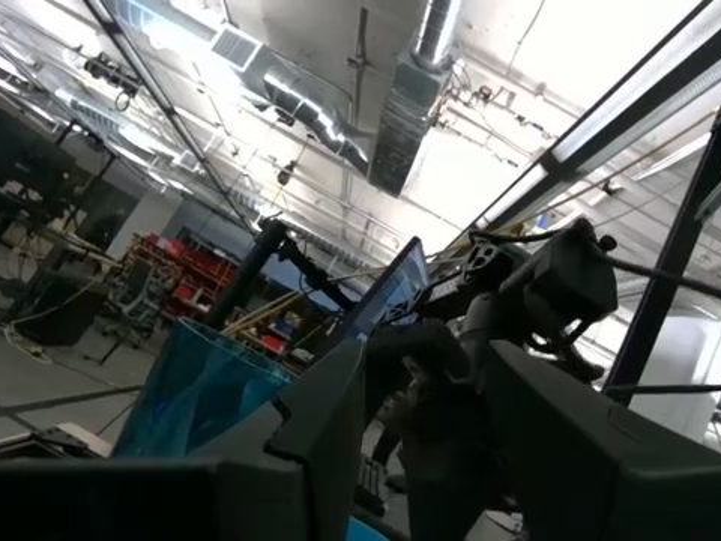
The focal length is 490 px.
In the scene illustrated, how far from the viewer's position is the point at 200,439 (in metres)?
0.231

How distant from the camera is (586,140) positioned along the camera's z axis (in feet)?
6.442

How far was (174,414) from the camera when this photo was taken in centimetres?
23.8

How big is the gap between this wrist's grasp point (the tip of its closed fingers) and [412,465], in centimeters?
21.8

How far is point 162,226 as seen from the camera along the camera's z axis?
5623 millimetres

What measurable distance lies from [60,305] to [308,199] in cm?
276.0

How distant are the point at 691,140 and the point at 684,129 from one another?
0.088 metres

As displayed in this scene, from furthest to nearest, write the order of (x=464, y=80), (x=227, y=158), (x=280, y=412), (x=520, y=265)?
(x=227, y=158) > (x=464, y=80) > (x=520, y=265) > (x=280, y=412)

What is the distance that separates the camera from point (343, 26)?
3.108 metres

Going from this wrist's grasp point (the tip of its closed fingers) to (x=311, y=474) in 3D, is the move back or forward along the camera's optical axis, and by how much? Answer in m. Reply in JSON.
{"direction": "back", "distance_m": 0.048}

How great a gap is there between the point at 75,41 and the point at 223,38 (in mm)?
2259

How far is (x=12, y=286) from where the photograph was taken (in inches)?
152.18

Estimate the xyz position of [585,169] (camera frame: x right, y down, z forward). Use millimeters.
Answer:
(1006, -454, 2130)

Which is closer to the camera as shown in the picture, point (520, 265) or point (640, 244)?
point (520, 265)

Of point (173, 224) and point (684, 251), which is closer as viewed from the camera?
point (684, 251)

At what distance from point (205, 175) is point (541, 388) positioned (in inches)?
236.31

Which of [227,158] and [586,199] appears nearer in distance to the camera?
[586,199]

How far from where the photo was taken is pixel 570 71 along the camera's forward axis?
2533 mm

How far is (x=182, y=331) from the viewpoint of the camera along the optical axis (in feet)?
0.824

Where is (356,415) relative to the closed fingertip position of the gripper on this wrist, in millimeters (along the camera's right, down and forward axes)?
(-16, 7, -18)

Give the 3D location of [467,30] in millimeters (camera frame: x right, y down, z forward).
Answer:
(595, -1324, 2661)

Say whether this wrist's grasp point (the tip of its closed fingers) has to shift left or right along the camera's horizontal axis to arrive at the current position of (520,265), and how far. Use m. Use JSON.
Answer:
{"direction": "right", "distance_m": 0.110}

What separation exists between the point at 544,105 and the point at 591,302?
2887mm

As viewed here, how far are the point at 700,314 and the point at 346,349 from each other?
436.4 centimetres

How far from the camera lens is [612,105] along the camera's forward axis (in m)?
1.794

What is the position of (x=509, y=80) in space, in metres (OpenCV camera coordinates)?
(0.877, -1.114, 2.813)

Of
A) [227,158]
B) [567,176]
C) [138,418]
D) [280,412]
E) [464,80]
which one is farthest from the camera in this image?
[227,158]
